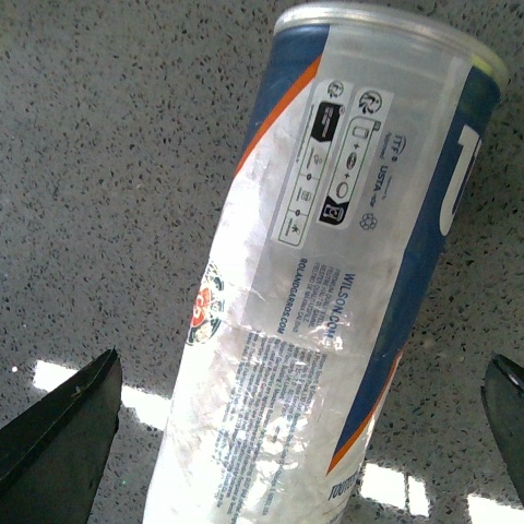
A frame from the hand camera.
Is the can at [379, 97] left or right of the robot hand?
right
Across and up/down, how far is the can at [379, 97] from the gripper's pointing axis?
right 21mm, up 53mm
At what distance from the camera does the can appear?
about 105mm
